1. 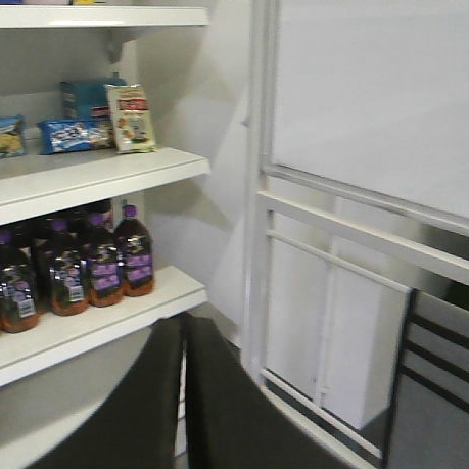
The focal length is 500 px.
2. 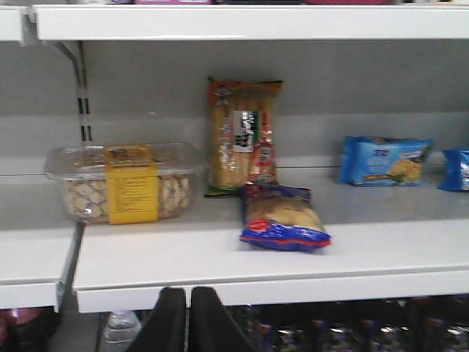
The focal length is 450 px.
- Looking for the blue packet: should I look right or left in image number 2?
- Right
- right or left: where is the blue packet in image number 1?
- Left
